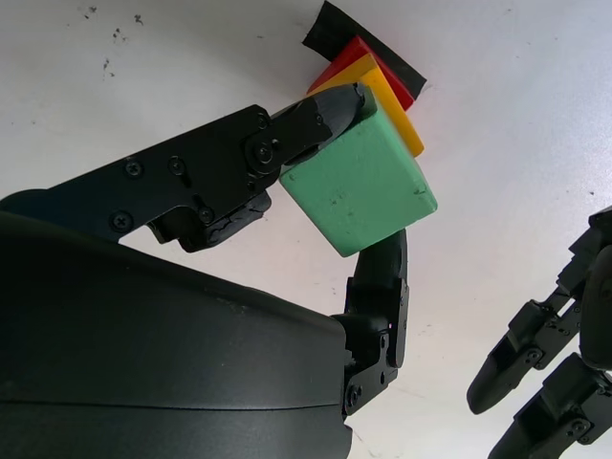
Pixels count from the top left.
The z-distance from the camera to the spot at (56, 81) is 27.9 cm.
From the camera's viewpoint, the farther of the spot at (124, 103) and the spot at (510, 340) is the spot at (124, 103).
Straight-line distance, the spot at (101, 28) to the spot at (541, 110): 31.5 cm.
